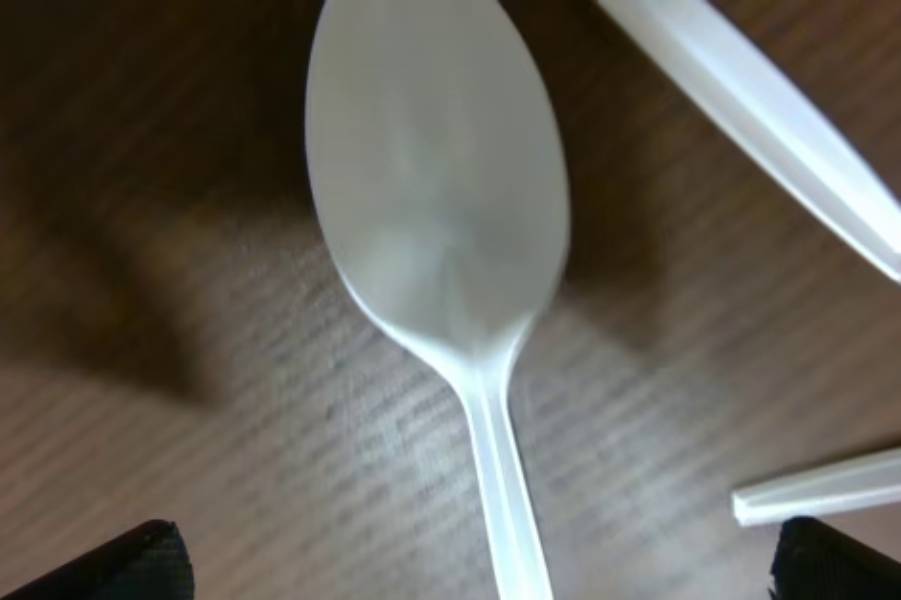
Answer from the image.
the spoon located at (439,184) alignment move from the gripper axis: left by 0.5 centimeters; up by 5.2 centimeters
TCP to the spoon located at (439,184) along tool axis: 3.2 centimeters
